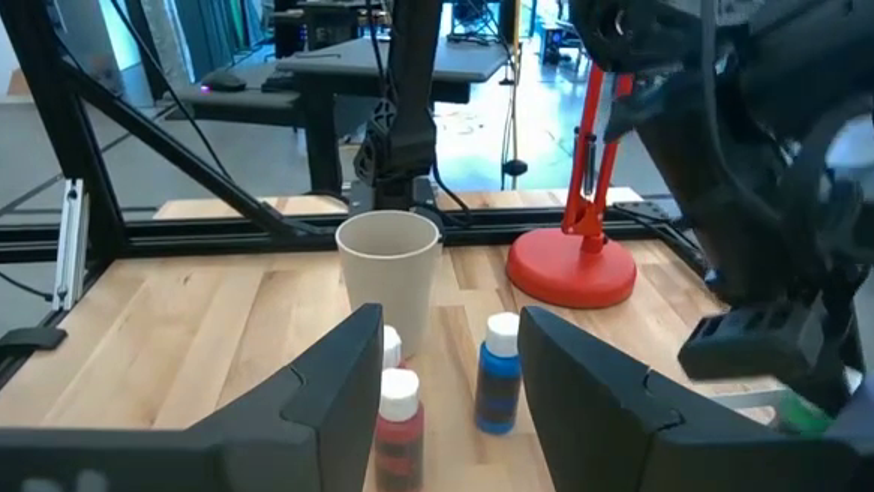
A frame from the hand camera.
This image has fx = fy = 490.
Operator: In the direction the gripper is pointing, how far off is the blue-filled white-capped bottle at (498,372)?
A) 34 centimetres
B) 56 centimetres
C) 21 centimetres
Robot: C
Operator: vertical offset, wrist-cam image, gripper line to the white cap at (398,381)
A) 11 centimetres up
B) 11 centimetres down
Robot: B
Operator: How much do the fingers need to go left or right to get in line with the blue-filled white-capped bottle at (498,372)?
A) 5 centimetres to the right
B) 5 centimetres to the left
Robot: A
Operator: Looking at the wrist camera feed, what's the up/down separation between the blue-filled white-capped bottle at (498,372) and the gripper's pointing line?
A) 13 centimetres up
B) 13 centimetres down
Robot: B
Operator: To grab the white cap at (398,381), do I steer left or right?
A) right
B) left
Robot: B
